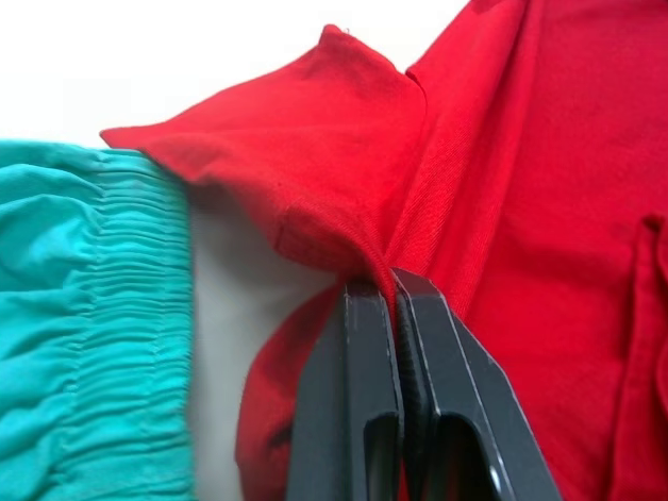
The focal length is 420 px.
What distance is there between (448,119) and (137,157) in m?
0.10

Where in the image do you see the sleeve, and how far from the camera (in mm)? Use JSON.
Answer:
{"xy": [302, 153], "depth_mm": 125}

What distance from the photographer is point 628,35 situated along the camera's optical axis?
0.670 feet

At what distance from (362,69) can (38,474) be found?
0.16 meters

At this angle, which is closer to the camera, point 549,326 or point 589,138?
point 549,326

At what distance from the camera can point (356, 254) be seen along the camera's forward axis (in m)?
0.08

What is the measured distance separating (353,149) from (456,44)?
0.09m

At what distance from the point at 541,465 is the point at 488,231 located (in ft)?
0.26

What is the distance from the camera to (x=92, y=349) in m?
0.09

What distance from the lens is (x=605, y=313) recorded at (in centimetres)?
12.0

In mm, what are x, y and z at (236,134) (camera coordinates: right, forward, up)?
(-30, 130, 36)

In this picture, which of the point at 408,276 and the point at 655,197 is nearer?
the point at 408,276

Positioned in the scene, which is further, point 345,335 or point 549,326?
point 549,326

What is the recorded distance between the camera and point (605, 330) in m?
0.12

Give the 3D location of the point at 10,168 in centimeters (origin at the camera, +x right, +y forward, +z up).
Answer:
(-8.7, 11.1, 2.2)

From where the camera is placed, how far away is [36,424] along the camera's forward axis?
8.1cm

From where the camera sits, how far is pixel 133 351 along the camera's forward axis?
0.10 meters

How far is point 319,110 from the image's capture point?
14.9cm
